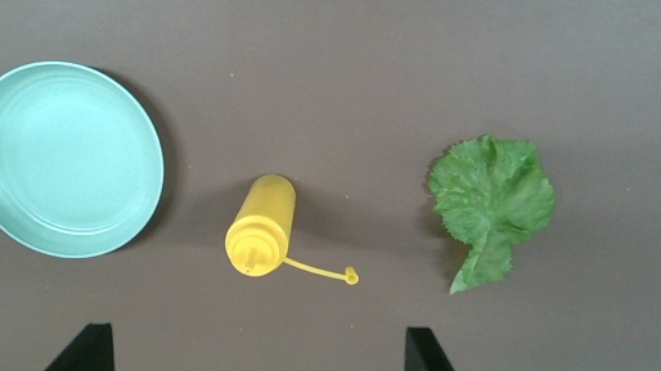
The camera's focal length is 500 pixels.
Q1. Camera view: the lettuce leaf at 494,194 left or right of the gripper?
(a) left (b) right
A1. b

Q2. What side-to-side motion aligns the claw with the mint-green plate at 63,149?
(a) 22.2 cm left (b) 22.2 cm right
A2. a

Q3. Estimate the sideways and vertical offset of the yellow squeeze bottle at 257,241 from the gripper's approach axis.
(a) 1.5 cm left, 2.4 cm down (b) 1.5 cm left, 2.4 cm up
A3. a

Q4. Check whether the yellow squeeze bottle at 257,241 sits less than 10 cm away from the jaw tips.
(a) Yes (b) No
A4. b

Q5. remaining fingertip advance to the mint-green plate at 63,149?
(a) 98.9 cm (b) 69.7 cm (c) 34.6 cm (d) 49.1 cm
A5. c

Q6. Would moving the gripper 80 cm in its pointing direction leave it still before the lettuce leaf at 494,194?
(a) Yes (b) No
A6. b

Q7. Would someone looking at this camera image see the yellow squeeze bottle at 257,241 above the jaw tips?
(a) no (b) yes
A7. b

